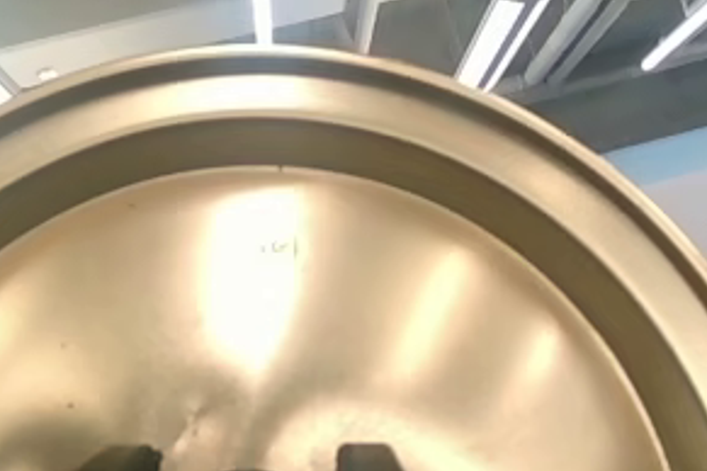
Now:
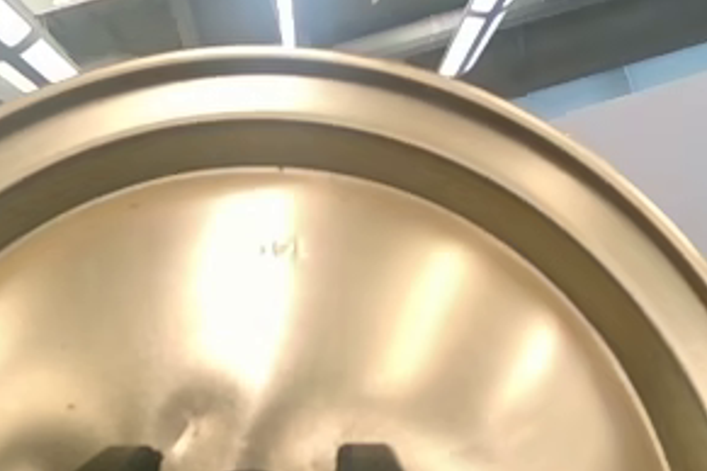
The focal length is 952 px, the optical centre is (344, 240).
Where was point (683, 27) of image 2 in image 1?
[658, 119]
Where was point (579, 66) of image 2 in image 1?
hidden
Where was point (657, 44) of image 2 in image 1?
[632, 134]
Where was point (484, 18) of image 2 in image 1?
hidden
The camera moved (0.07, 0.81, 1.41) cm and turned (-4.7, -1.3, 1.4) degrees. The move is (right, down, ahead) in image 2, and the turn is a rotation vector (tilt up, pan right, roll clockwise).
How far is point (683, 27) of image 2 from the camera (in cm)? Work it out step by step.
In image 1: (658, 119)
Lens distortion: small
With the camera's turn undone = (658, 119) rotated by (4.7, 1.3, -1.4) degrees = (683, 29)
Shift in y = 29 - 27 = 2 px, too small to triangulate
Estimated depth ≈ 526.8 cm
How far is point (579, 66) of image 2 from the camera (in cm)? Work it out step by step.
In image 1: hidden, so can't triangulate
Estimated depth ≈ 525.3 cm
